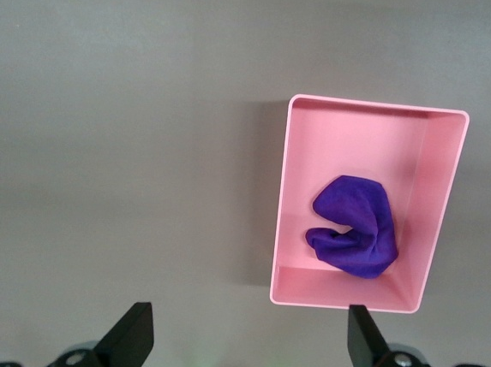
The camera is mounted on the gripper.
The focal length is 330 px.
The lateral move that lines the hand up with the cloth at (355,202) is 14.7 cm right.
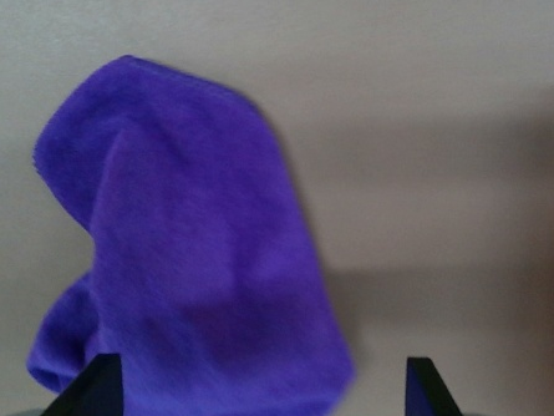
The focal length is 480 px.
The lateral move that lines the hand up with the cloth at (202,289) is 3.3 cm left.
